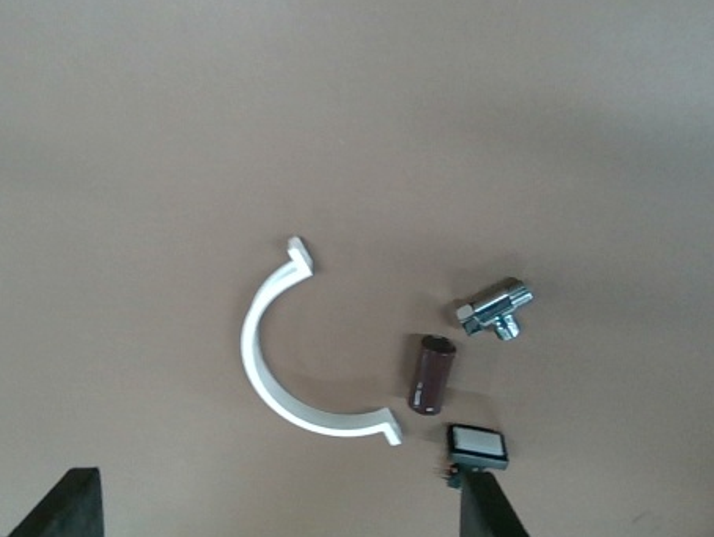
[request] depth from camera for the spot at pixel 392,435
[reply] 52.2cm
[request] depth from camera for the spot at pixel 596,350
[reply] 51.4cm
[request] depth from camera for the spot at pixel 382,147
[reply] 45.9cm
[request] depth from camera for the spot at pixel 247,219
[reply] 48.2cm
[request] depth from camera for the spot at pixel 14,485
[reply] 59.0cm
